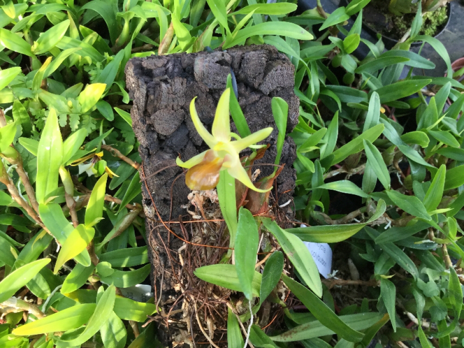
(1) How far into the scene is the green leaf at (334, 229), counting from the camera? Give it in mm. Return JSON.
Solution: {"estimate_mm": 226}
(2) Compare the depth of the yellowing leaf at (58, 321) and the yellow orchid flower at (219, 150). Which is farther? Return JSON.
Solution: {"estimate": "yellowing leaf"}
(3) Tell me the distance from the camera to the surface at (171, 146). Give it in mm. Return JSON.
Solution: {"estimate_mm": 249}
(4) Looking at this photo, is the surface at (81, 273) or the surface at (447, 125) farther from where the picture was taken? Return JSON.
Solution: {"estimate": "surface at (447, 125)"}
